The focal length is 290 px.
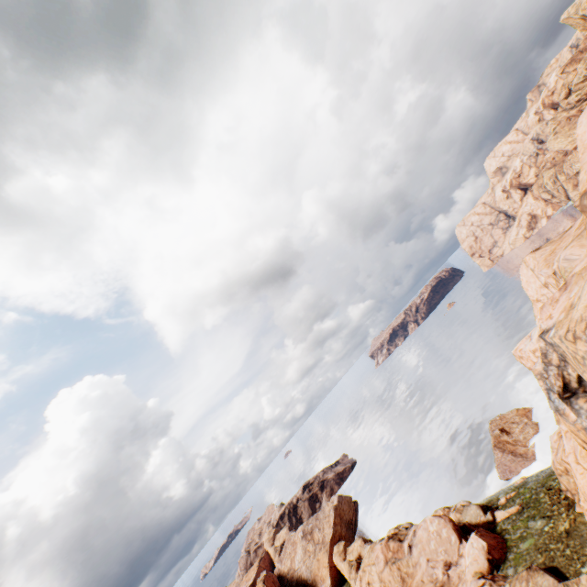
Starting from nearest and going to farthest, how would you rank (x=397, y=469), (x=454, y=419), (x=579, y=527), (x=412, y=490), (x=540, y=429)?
(x=579, y=527), (x=540, y=429), (x=412, y=490), (x=454, y=419), (x=397, y=469)

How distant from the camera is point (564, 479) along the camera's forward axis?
3091 centimetres

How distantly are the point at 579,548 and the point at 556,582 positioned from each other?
15.2 feet

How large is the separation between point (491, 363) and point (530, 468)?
38.9 m

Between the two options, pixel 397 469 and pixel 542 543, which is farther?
pixel 397 469

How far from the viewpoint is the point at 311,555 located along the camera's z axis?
70062 mm

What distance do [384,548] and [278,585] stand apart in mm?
53125

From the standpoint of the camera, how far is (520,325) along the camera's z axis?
3098 inches

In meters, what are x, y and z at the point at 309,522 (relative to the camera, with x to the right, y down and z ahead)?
(4.32, 61.55, 78.94)

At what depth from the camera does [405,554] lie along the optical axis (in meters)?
38.1

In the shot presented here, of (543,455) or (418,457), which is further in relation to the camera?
(418,457)

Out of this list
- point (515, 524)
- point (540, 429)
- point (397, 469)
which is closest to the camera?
point (515, 524)

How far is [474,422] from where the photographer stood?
63.3 metres

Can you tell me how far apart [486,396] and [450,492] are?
24144mm

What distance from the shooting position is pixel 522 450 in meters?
45.7

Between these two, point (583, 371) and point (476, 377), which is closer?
point (583, 371)

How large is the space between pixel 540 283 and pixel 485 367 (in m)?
44.3

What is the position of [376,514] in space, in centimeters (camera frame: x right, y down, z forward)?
(1978, 5256, 6994)

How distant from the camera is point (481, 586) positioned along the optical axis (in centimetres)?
2819

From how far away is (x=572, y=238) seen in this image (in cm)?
3108

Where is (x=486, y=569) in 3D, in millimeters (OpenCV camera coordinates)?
(20115, 28715, 30578)

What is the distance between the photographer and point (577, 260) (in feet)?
95.9

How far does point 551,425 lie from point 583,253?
1228 inches
